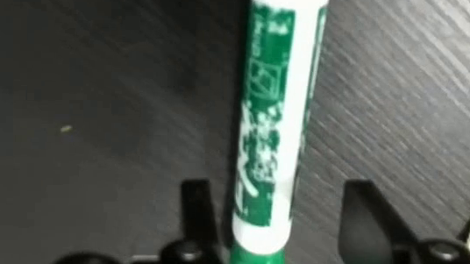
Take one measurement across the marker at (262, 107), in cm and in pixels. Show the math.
Real size ≈ 1.8 cm
Edge pixels: (238, 105), (307, 112)
Size in the image = √((307 − 238)² + (112 − 105)²) = 69 px
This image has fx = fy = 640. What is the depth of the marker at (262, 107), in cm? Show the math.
Depth = focal length × real size / size in the image = 640 × 1.8 / 69 = 16.7 cm
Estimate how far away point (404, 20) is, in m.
0.166
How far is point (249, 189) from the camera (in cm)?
17.9
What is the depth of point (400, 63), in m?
0.173
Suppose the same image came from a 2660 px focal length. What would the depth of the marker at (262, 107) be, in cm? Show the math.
Depth = focal length × real size / size in the image = 2660 × 1.8 / 69 = 69.4 cm
